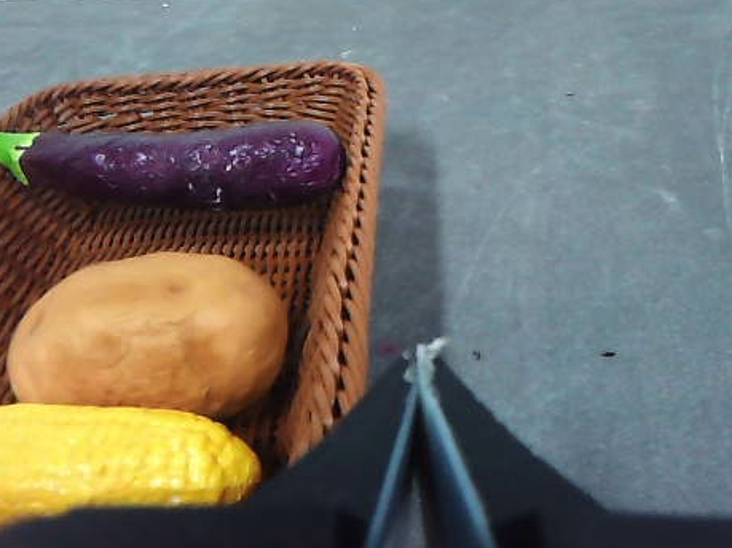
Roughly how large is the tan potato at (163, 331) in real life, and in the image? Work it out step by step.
Real size ≈ 8.5 cm
Endpoints: (22, 319), (286, 342)
Size in the image = sqrt((286 - 22)^2 + (342 - 319)^2) = 265 px
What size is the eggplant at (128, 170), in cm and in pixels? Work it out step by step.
Real size ≈ 14.8 cm
Endpoints: (14, 175), (342, 161)
Size in the image = sqrt((342 - 14)^2 + (175 - 161)^2) = 328 px
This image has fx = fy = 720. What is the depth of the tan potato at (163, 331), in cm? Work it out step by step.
Distance from the camera = focal length * real size / size in the image = 720 * 8.5 / 265 = 23.1 cm
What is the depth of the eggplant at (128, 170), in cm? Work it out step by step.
Distance from the camera = focal length * real size / size in the image = 720 * 14.8 / 328 = 32.5 cm
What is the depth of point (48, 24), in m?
0.671
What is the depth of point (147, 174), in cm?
30.4
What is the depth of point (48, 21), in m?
0.675
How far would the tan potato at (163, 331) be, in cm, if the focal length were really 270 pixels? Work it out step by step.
Distance from the camera = focal length * real size / size in the image = 270 * 8.5 / 265 = 8.7 cm
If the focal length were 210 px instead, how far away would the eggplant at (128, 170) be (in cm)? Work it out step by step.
Distance from the camera = focal length * real size / size in the image = 210 * 14.8 / 328 = 9.5 cm
